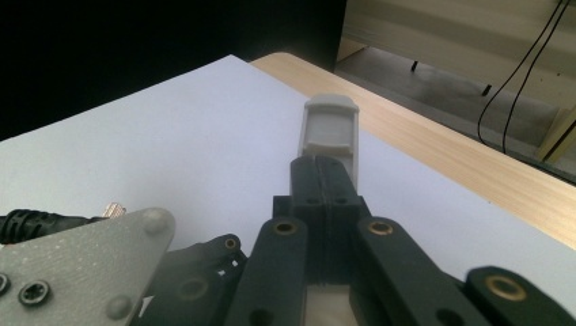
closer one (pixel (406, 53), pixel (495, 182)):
pixel (495, 182)
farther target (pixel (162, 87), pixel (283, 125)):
pixel (162, 87)
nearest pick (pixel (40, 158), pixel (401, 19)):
pixel (40, 158)
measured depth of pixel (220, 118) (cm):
34.5
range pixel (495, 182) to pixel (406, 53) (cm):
119.1
